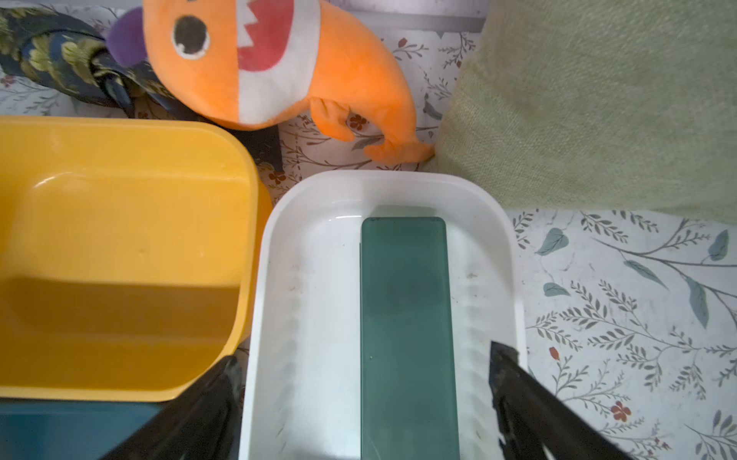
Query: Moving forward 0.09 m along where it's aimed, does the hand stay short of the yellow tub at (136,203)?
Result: Yes
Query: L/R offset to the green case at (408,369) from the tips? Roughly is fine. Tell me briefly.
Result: Something like 0.03 m right.
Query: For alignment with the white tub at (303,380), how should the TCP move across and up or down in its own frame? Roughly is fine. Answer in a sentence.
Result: You'd move 0.05 m left and 0.11 m down.
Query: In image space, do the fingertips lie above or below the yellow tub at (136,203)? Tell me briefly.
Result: The fingertips appear below the yellow tub at (136,203) in the picture.
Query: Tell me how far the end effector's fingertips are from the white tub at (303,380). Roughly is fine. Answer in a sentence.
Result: I estimate 0.14 m.
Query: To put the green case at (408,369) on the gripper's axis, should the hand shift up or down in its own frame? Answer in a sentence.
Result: It's down.
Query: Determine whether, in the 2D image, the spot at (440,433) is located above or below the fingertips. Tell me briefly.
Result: In the 2D image, the spot at (440,433) is below the fingertips.
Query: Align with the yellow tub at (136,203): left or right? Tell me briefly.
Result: Looks like left.
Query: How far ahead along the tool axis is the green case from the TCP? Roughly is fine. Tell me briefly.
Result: 0.06 m.
